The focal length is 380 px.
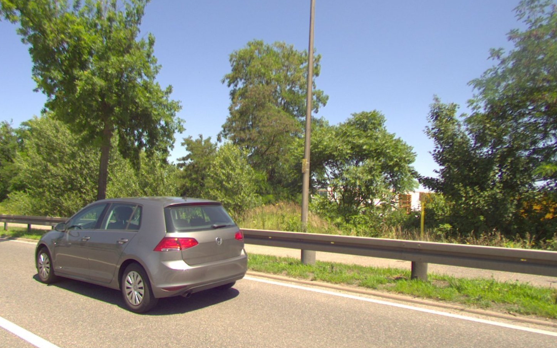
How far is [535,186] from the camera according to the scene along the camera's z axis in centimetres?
977

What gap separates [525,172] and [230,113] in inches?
712

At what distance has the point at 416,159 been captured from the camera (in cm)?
1648

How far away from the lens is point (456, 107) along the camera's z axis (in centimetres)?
1015

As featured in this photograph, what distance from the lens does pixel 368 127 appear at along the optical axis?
58.5 ft

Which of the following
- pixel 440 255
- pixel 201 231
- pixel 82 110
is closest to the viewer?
pixel 201 231

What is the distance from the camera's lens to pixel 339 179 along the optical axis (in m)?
16.2

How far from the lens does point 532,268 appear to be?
5.03 metres

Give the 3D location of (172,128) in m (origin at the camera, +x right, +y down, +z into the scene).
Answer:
(-3.61, -1.50, 12.80)

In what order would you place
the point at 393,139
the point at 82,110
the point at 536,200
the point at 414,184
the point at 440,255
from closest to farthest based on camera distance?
the point at 440,255
the point at 536,200
the point at 82,110
the point at 393,139
the point at 414,184

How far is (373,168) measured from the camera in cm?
1583

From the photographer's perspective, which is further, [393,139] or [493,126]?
[393,139]

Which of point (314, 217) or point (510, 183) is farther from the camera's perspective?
point (314, 217)

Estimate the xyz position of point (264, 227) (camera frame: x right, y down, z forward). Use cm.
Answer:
(-18, 65, 480)

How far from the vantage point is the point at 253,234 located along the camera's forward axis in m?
4.58

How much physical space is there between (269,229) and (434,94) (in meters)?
7.54

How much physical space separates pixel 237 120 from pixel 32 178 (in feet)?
42.1

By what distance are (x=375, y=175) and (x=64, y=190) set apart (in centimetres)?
1822

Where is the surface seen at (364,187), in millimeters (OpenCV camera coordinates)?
(3290, 502, 15431)

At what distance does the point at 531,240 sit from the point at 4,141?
48.8 metres

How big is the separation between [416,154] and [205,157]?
591 inches

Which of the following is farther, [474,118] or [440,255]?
[474,118]

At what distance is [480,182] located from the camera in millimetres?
9473
